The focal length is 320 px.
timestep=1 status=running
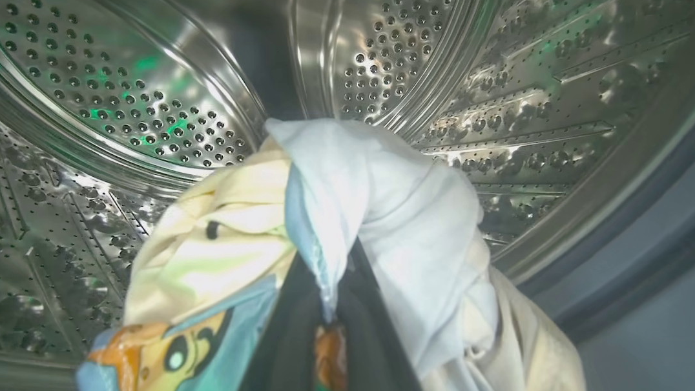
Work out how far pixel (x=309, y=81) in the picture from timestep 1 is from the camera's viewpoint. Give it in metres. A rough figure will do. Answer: Roughly 0.31 meters.
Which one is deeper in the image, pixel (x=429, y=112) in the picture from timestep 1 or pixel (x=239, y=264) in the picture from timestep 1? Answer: Pixel (x=429, y=112) in the picture from timestep 1.
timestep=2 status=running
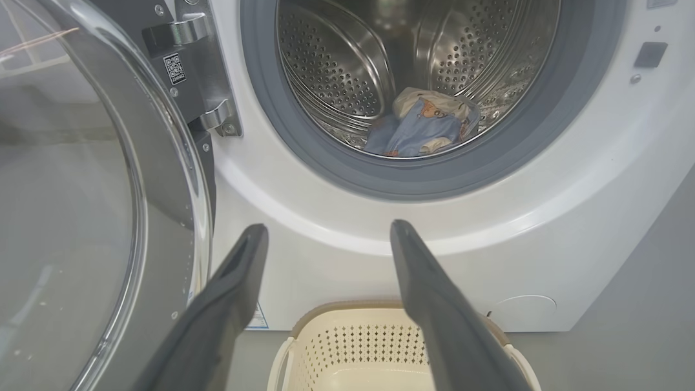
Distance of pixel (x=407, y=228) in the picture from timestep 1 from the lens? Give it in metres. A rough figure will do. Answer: Roughly 0.09 meters.
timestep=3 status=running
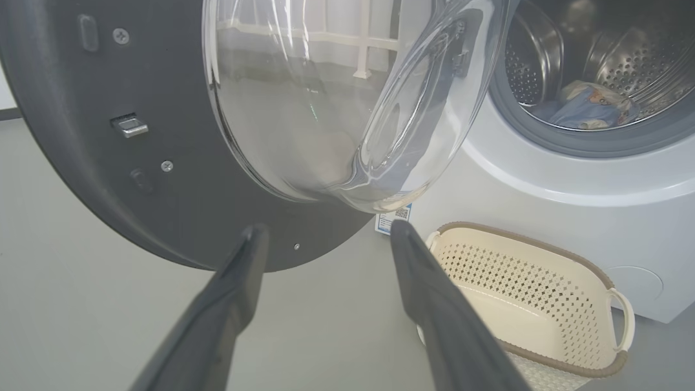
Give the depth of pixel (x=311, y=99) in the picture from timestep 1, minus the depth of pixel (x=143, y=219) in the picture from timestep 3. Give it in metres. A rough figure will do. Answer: 0.12 meters.
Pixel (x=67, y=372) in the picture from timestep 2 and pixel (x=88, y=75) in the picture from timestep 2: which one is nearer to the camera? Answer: Pixel (x=88, y=75) in the picture from timestep 2.
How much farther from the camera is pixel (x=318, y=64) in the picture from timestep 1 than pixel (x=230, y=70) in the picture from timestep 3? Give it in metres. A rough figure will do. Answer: 0.11 meters.
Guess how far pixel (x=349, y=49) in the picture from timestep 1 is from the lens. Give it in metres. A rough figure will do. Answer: Roughly 0.31 meters.
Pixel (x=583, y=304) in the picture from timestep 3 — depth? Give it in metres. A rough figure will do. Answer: Roughly 0.55 meters.
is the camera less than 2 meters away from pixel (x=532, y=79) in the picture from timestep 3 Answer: Yep.
